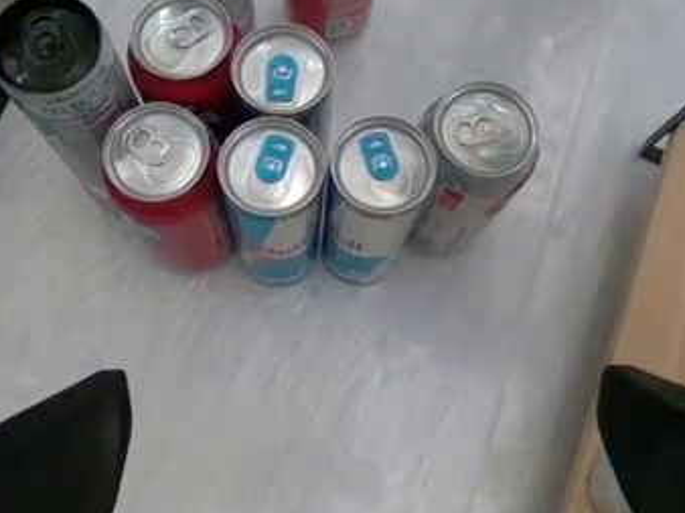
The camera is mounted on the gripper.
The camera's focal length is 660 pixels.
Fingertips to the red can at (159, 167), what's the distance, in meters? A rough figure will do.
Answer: Approximately 0.25 meters
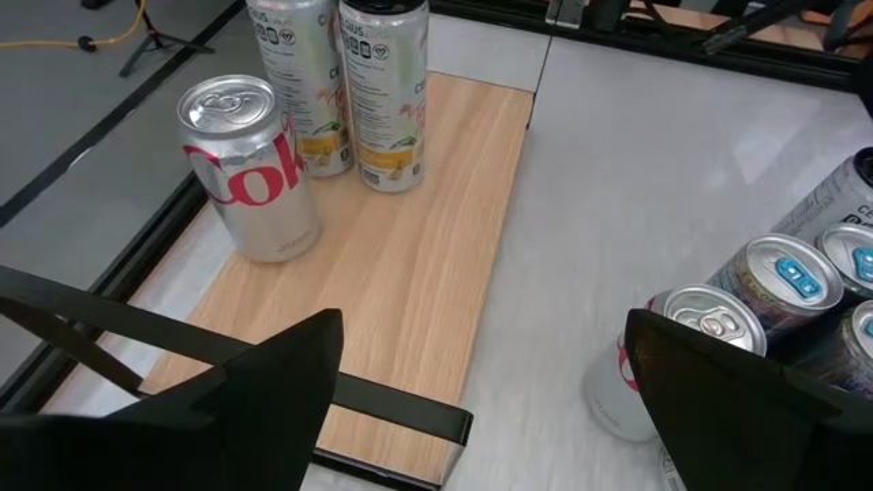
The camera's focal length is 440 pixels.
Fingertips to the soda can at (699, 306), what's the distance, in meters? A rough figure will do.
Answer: Approximately 0.19 meters
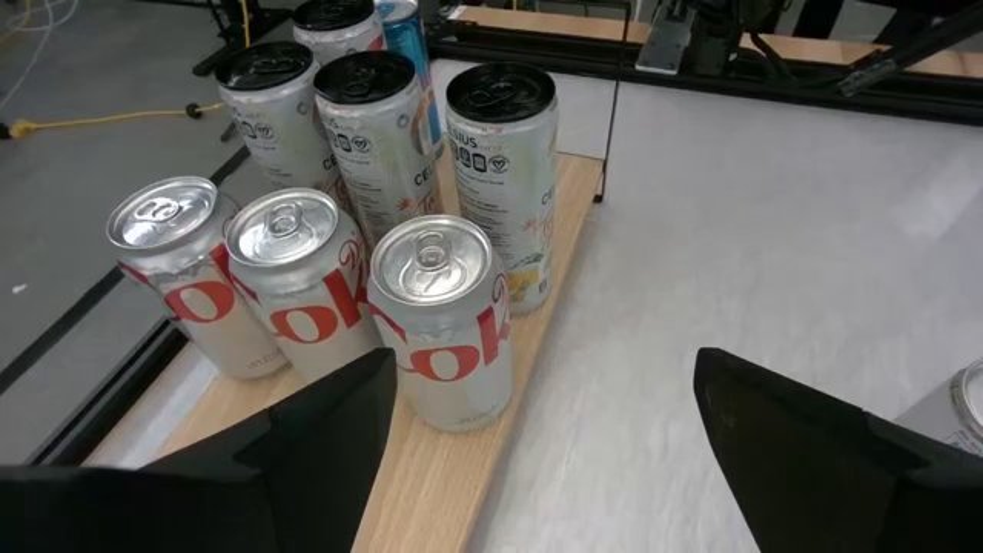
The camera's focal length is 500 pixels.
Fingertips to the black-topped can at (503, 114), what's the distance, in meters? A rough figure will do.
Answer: Approximately 0.16 meters
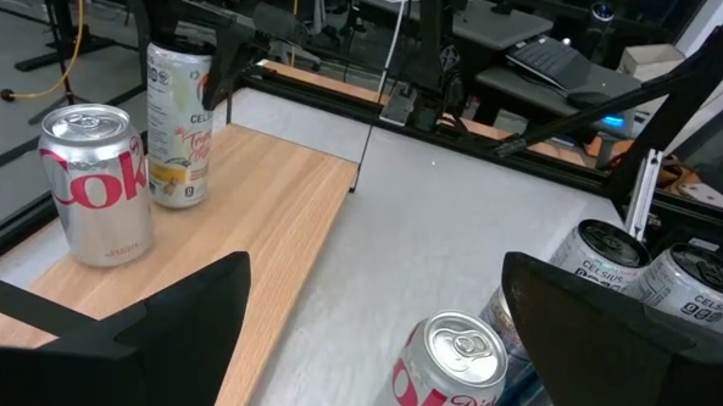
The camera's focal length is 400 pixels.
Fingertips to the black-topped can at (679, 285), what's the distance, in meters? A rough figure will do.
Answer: Approximately 0.32 meters
